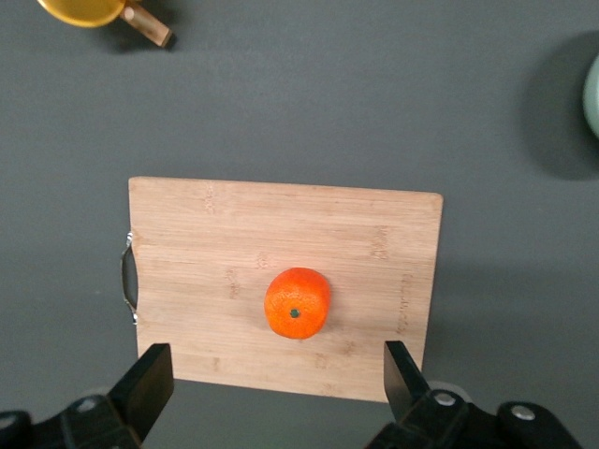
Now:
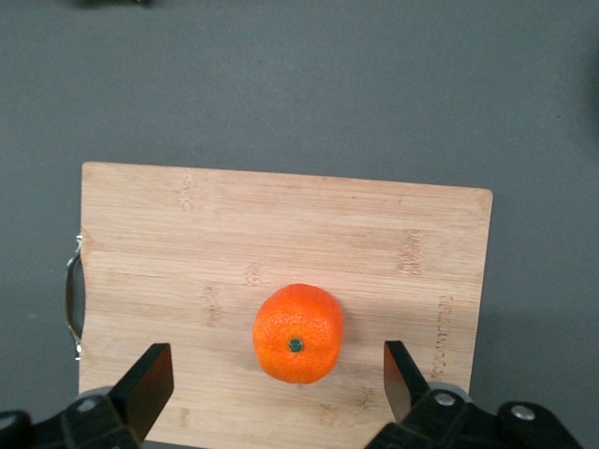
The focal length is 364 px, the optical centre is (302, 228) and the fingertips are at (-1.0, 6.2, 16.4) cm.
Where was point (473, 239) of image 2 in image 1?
[427, 232]
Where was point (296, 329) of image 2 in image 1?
[294, 302]
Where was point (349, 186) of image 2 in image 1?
[333, 194]
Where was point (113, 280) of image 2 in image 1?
[158, 266]
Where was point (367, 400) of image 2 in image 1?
[350, 350]
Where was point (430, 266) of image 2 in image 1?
[395, 252]
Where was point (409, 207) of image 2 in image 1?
[379, 209]
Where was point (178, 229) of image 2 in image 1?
[204, 228]
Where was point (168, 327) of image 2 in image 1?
[200, 300]
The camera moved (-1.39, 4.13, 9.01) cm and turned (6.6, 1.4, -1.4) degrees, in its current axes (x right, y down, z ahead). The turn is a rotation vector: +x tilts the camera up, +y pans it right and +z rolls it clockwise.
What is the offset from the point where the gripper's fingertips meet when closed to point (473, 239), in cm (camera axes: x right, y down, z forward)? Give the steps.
Match in image 1: (427, 232)
Lens distortion: small
Corrected for the turn = (427, 232) rotated by (-6.6, -1.4, 1.4) degrees = (417, 277)
Shift in x = 417 − 473 = -56 px
Pixels from centre = 417 − 302 = 115 px
Depth = (focal length × move right − pixels from centre × move ahead) / shift = (364 × (-1.39) − 115 × 9.01) / (-56) = (-505.96 − 1036.15) / (-56) = -1542.11 / (-56) = 27.5 cm
Right of the camera = (x − centre x) × depth / focal length = (473 − 302) × 27.5 / 364 = 12.9 cm
Down from the camera = (y − centre y) × depth / focal length = (239 − 228) × 27.5 / 364 = 0.8 cm
Offset = (right, down, depth) − fingertips = (12.9, 0.8, 27.5) − (-1.0, 6.2, 16.4) = (13.9, -5.4, 11.1) cm
Between the fingers? no
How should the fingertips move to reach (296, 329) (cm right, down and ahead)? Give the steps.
Match in image 1: (294, 302)
Lens distortion: small
Corrected for the turn = (294, 302) rotated by (-6.6, -1.4, 1.4) degrees = (282, 347)
Shift in y = 347 − 329 = 18 px
Pixels from centre = 347 − 228 = 119 px
Depth = (focal length × move down − pixels from centre × move ahead) / shift = (364 × 4.13 − 119 × 9.01) / 18 = (1503.32 − 1072.19) / 18 = 431.13 / 18 = 24.0 cm
Right of the camera = (x − centre x) × depth / focal length = (296 − 302) × 24.0 / 364 = -0.4 cm
Down from the camera = (y − centre y) × depth / focal length = (329 − 228) × 24.0 / 364 = 6.7 cm
Offset = (right, down, depth) − fingertips = (-0.4, 6.7, 24.0) − (-1.0, 6.2, 16.4) = (0.6, 0.5, 7.6) cm
Between the fingers? no
